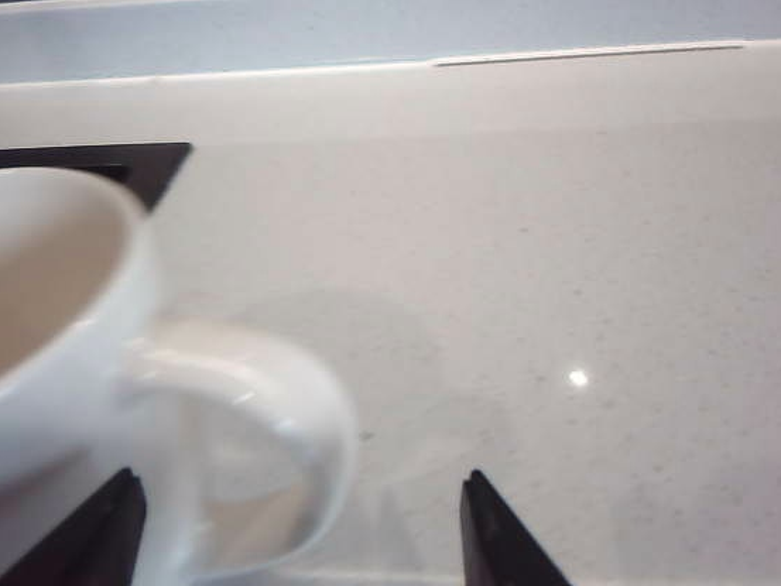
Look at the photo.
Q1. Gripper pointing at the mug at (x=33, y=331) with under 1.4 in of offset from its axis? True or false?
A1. false

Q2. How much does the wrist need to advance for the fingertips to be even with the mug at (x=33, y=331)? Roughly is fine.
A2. 6 cm

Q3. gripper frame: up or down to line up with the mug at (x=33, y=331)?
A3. down

